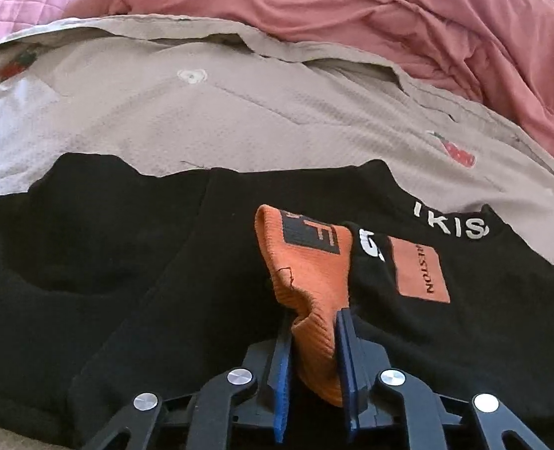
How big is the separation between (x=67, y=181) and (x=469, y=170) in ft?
1.200

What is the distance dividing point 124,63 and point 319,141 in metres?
0.241

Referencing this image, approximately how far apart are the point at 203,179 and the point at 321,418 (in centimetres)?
14.7

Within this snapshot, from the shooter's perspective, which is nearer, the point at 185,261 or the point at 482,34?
the point at 185,261

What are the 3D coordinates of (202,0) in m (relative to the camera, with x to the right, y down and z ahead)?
(-0.123, -0.339, 0.362)

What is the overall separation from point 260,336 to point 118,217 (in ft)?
0.295

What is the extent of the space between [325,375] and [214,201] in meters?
0.113

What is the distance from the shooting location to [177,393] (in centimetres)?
9.8

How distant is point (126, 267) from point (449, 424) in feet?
0.441

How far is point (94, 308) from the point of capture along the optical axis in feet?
0.355

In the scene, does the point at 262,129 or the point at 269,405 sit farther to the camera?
the point at 262,129

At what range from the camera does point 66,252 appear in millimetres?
121

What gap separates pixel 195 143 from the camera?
21.9cm

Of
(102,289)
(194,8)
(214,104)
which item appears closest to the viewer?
(102,289)

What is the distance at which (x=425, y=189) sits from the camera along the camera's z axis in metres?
0.251

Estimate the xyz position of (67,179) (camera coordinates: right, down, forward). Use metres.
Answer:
(-0.112, -0.026, 0.134)

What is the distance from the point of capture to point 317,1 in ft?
1.219

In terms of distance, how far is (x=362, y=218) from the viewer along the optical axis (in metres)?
0.195

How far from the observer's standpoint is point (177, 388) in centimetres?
9.9

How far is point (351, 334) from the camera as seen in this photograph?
96 mm

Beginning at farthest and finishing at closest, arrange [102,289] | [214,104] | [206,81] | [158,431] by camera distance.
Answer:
[206,81] > [214,104] > [102,289] > [158,431]

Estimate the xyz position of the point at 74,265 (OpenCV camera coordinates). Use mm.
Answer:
(-94, 16, 118)
